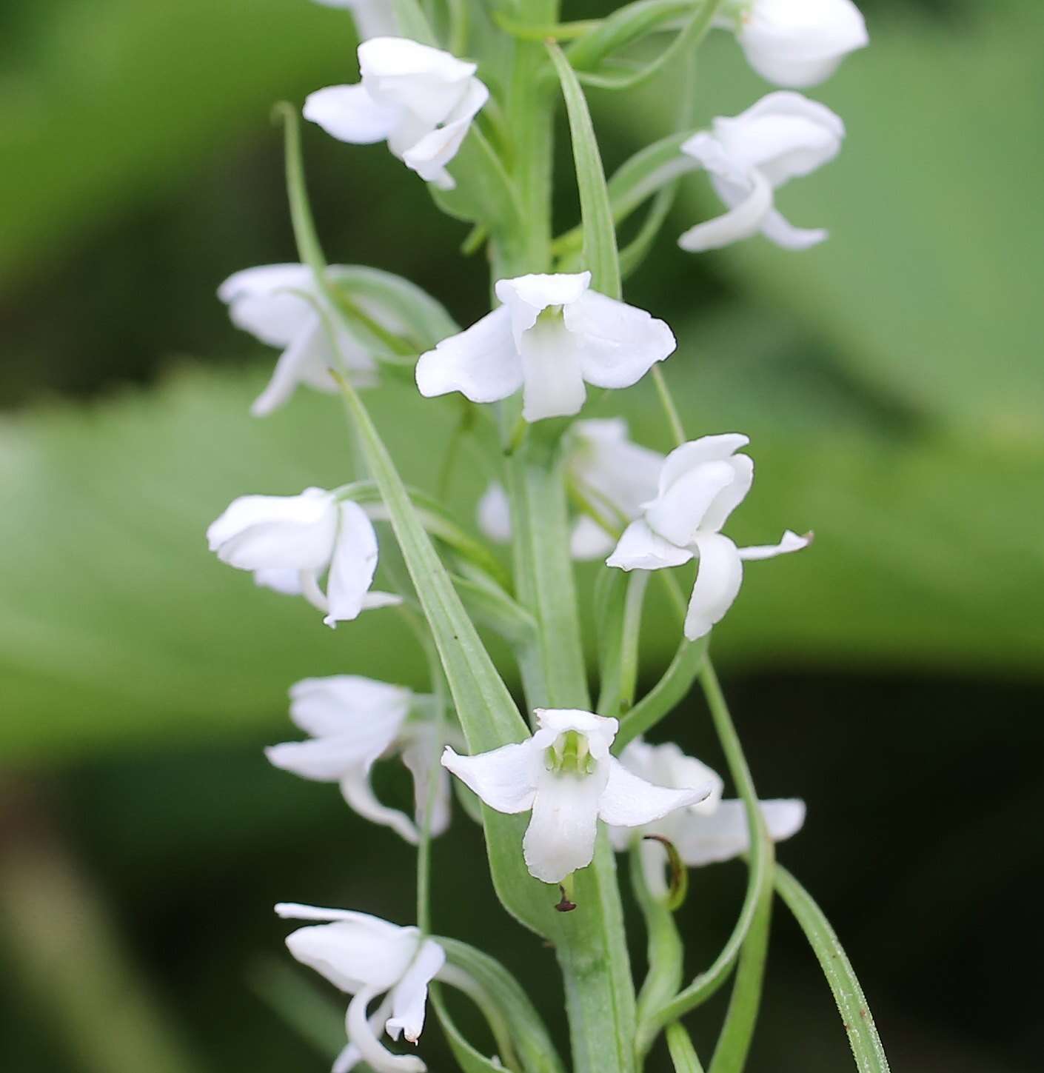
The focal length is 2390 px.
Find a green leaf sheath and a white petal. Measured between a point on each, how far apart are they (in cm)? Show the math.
Green leaf sheath: at (590, 184), depth ≈ 14.2 cm
White petal: at (356, 951), depth ≈ 14.4 cm
Difference in the image plane ≈ 4.8 cm
Depth difference = 14.4 − 14.2 = 0.2 cm
Straight-line distance = √(difference in the image plane² + depth difference²) = √(4.8² + 0.2²) = 4.8 cm
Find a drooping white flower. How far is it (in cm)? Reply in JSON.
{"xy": [566, 788], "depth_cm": 13.4}
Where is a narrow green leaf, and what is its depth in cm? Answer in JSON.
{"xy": [463, 674], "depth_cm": 13.7}
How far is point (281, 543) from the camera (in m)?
0.147
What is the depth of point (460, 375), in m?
0.140
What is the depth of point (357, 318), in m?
0.161
